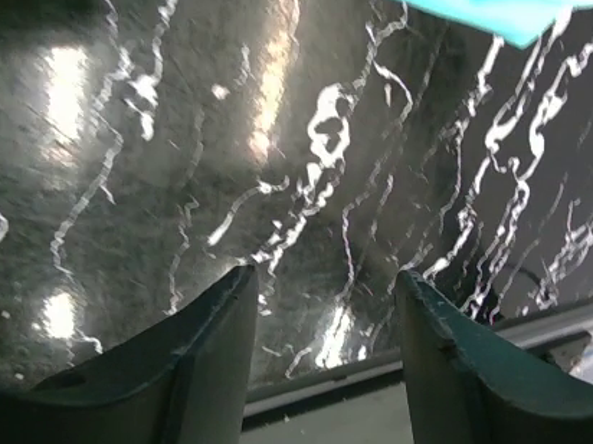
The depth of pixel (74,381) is 2.9 in.
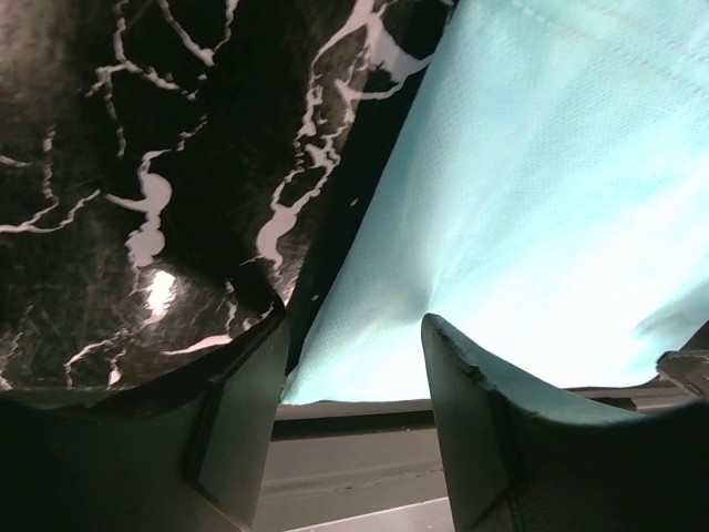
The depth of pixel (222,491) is 3.5 in.
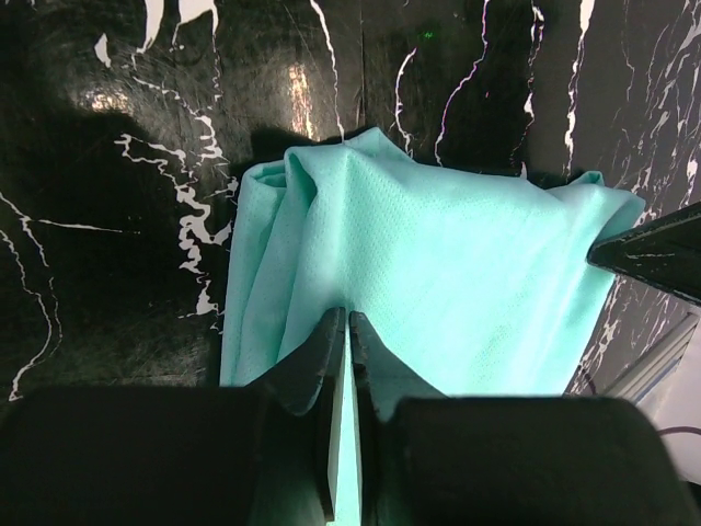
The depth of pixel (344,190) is 4.6 in.
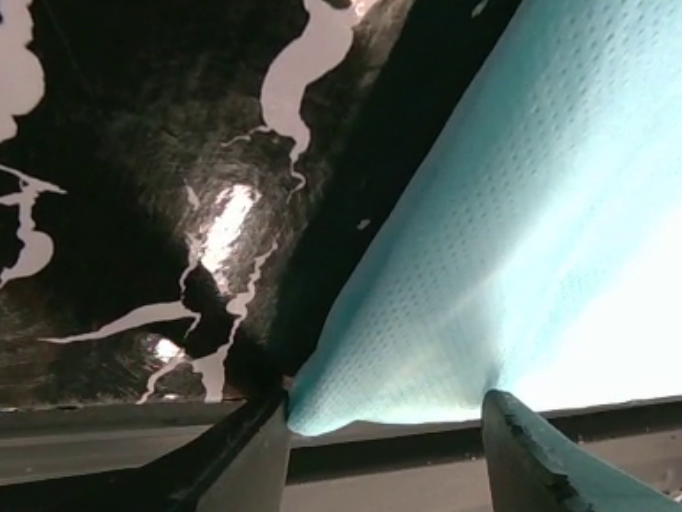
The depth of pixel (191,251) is 4.2 in.
